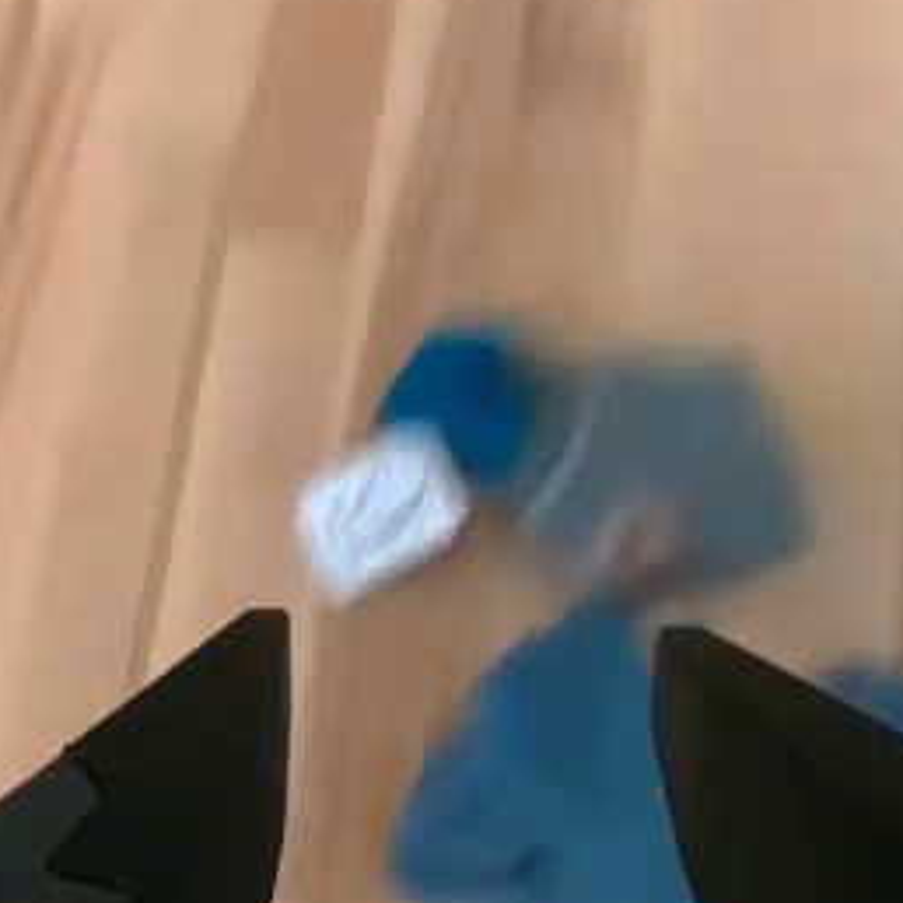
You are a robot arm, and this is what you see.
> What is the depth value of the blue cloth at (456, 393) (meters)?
Approximately 0.335 m.
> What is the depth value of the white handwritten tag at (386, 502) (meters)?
Approximately 0.330 m.
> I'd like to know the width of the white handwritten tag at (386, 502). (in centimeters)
That'd be about 5.0 cm.
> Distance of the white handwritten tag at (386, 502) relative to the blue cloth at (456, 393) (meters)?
0.038 m
